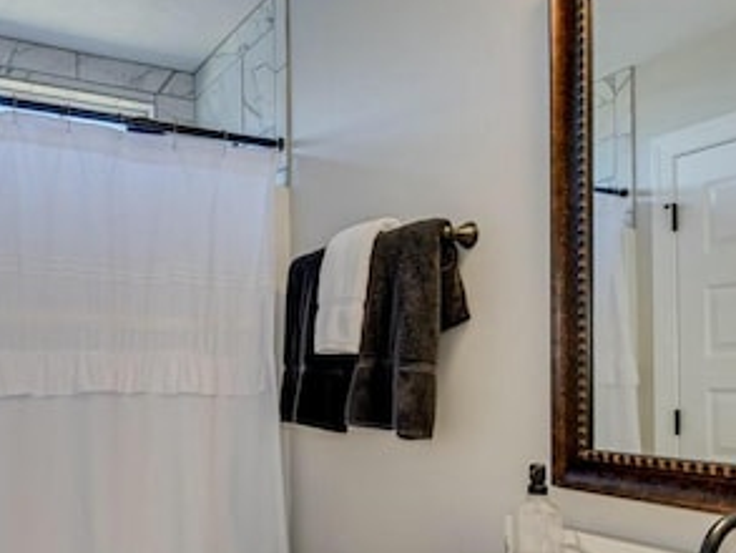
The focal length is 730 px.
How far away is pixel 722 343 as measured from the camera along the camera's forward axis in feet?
3.68

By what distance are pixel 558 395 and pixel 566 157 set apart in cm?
42

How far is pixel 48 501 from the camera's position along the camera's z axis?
174cm

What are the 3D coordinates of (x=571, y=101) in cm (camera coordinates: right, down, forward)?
(35, -30, 137)

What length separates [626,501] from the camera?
1209 millimetres

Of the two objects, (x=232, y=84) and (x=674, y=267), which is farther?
(x=232, y=84)

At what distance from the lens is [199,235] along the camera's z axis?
6.70 ft

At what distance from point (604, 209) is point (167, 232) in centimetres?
117

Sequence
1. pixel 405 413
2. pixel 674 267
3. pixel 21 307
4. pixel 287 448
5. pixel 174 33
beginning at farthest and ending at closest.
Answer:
pixel 174 33 → pixel 287 448 → pixel 21 307 → pixel 405 413 → pixel 674 267

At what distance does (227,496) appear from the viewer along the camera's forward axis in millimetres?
1990

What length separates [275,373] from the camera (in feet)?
6.94

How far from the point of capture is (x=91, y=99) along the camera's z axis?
2.83 meters

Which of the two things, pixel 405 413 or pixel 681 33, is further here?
pixel 405 413

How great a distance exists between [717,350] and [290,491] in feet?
4.55

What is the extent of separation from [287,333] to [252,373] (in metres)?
0.16

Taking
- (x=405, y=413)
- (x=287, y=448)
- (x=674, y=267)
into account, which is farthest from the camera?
(x=287, y=448)

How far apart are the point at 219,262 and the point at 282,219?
0.93 ft

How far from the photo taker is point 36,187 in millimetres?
1826

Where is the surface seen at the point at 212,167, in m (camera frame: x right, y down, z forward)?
(-0.45, -0.30, 2.09)

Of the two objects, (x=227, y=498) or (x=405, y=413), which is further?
(x=227, y=498)

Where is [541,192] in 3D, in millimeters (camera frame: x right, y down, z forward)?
(314, -149, 1424)

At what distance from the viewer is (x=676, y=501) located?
113cm

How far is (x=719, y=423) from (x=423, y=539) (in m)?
0.74
